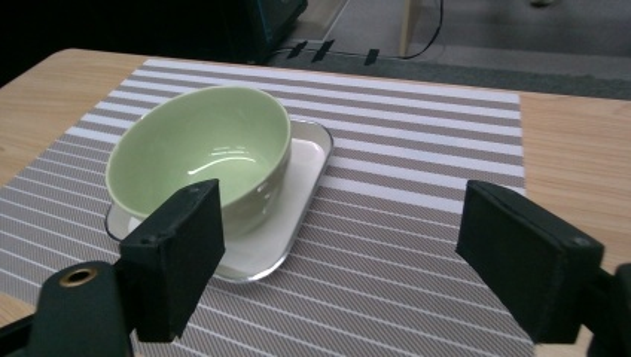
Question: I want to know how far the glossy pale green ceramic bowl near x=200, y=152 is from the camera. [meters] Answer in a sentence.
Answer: Along the camera's viewing axis, the glossy pale green ceramic bowl near x=200, y=152 is 0.271 meters out.

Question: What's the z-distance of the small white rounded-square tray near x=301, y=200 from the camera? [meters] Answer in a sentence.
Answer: Measured from the camera, the small white rounded-square tray near x=301, y=200 is 0.248 meters away.

